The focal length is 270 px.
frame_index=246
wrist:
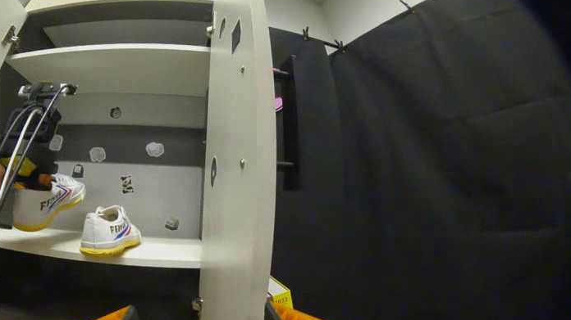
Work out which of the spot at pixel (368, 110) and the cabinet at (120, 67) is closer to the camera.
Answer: The cabinet at (120, 67).
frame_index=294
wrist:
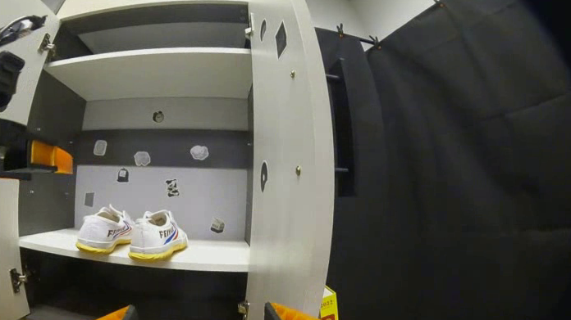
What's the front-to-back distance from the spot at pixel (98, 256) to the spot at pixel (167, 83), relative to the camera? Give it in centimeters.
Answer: 27.1 centimetres.
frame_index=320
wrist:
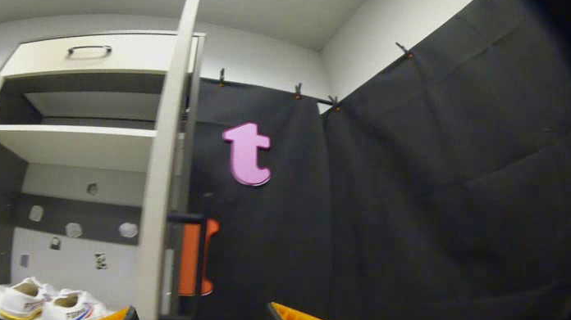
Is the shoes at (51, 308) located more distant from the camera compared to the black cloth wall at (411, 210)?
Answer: No.
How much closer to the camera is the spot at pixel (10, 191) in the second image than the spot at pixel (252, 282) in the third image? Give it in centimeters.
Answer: 50.8 centimetres.
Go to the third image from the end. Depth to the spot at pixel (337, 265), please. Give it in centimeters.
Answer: 94.3 centimetres.
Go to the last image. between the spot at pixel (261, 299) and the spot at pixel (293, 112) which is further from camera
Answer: The spot at pixel (293, 112).
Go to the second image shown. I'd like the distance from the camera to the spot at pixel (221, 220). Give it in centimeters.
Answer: 68.8 centimetres.
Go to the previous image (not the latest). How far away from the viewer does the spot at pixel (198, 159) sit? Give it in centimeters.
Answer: 70.5 centimetres.
